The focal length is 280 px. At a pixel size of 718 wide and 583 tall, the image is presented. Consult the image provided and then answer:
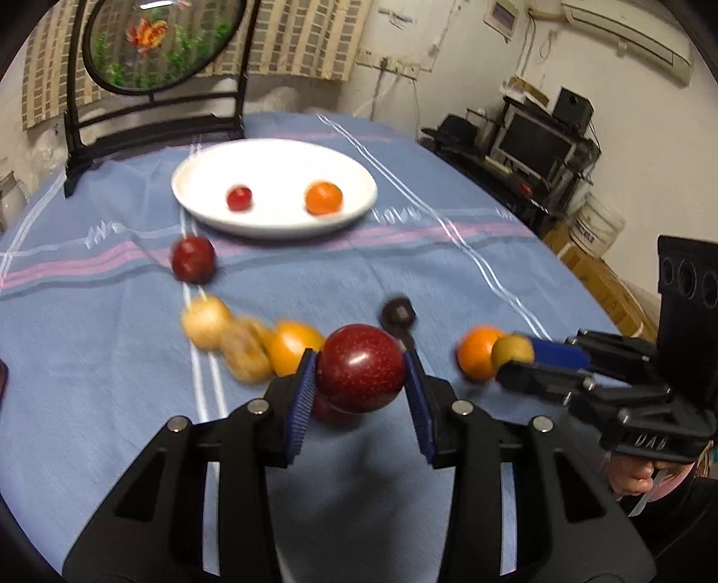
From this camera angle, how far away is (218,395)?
0.487 ft

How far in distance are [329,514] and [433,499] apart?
0.065m

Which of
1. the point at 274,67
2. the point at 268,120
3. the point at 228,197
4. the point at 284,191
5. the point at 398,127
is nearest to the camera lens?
the point at 228,197

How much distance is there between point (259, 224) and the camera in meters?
0.224

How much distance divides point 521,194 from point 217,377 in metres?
1.130

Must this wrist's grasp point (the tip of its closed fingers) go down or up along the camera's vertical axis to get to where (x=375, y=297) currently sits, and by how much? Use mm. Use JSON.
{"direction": "up", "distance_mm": 23}

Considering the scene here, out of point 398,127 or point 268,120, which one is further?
point 398,127

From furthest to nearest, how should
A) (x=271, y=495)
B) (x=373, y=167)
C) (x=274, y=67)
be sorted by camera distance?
(x=274, y=67), (x=373, y=167), (x=271, y=495)

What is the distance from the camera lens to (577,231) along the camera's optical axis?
1018mm

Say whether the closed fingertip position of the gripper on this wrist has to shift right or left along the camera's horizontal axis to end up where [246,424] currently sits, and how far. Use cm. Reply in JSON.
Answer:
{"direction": "left", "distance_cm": 3.2}

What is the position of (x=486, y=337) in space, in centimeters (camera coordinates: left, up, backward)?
(-9.8, -4.1, -19.3)

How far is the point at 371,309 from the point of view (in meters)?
0.235

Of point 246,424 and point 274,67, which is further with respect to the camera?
point 274,67

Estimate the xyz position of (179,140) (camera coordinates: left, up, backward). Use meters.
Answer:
(0.350, 0.282, -0.399)

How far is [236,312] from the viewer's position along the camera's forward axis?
199 mm

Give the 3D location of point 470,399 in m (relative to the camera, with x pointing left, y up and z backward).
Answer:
(-0.087, -0.090, -0.191)

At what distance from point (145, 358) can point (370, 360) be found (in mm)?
164

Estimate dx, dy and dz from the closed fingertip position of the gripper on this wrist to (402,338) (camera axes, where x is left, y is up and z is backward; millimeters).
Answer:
(-31, -3, -61)

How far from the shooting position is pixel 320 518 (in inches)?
4.39

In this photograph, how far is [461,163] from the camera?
3.841 ft

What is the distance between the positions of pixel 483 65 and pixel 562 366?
1.710m

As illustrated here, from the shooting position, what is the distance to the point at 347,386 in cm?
9.7

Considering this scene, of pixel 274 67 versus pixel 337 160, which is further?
pixel 274 67

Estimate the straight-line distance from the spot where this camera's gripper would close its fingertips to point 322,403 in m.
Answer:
0.040

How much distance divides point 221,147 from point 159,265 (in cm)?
23.5

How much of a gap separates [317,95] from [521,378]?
1.253 m

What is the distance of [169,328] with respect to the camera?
0.170 m
